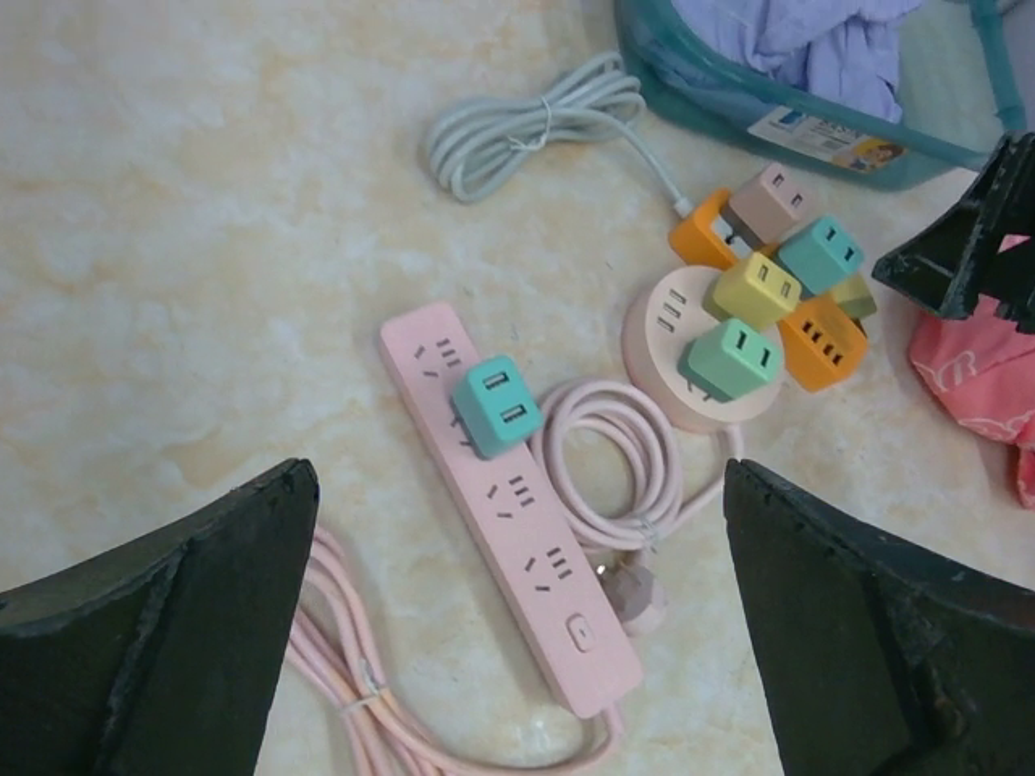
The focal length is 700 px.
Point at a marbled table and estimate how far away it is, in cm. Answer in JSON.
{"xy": [65, 243], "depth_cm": 35.3}
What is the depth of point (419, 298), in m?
0.416
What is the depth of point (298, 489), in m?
0.138
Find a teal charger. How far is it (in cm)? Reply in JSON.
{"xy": [497, 404], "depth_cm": 32.9}
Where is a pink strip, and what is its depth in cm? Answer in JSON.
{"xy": [510, 534], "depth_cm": 36.0}
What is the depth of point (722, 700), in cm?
41.0
